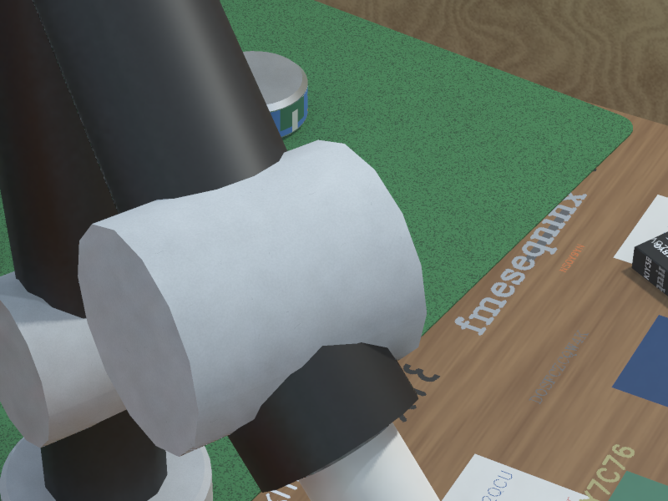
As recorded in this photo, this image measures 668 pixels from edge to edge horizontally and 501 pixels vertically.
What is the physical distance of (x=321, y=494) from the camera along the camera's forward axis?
0.784 m

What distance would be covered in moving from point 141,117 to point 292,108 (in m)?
0.723

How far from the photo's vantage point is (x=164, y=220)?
0.755 m

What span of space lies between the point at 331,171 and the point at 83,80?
0.378 feet

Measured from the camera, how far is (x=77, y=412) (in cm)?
108.1

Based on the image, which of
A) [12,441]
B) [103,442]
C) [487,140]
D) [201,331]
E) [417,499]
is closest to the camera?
[201,331]

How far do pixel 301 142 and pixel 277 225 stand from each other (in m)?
0.768

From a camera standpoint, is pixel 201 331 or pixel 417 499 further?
pixel 417 499

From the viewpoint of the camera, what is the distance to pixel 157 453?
1161 mm

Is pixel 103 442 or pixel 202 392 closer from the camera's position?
pixel 202 392

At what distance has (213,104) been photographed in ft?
2.603

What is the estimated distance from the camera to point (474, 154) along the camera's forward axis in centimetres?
151.1

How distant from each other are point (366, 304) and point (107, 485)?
1.383 feet

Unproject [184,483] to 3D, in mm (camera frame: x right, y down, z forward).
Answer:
(-90, 139, 1183)

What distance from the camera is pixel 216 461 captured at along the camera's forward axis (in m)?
1.248

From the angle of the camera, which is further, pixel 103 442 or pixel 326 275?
pixel 103 442

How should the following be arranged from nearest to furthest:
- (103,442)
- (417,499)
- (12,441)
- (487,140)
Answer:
(417,499)
(103,442)
(12,441)
(487,140)

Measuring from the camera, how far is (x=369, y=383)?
76.9cm

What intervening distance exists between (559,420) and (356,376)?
536 millimetres

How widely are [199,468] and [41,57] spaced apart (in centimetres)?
31.3

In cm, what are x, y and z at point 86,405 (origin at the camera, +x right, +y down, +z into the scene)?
(-13.5, 8.5, 108.1)

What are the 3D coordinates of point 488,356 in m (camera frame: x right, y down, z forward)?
(0.103, 0.072, 1.330)

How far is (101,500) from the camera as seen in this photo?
1.154 m
